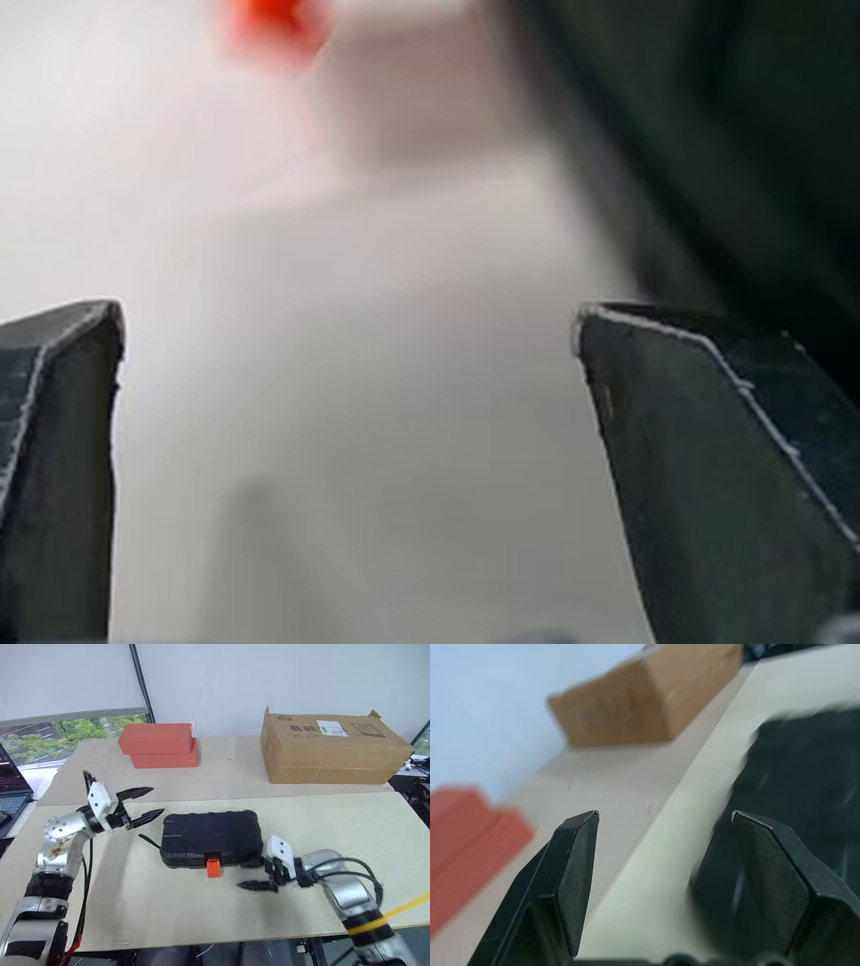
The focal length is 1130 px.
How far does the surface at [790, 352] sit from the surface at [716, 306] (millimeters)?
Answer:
16 millimetres
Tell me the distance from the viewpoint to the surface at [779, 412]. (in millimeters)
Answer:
77 millimetres
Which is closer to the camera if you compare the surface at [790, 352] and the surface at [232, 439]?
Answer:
the surface at [790, 352]
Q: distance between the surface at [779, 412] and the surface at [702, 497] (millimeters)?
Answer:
12 millimetres
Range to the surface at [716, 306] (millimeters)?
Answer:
99 millimetres
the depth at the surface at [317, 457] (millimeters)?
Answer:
113 millimetres
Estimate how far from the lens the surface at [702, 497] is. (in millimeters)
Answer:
86 millimetres
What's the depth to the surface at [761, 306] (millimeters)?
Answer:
91 millimetres
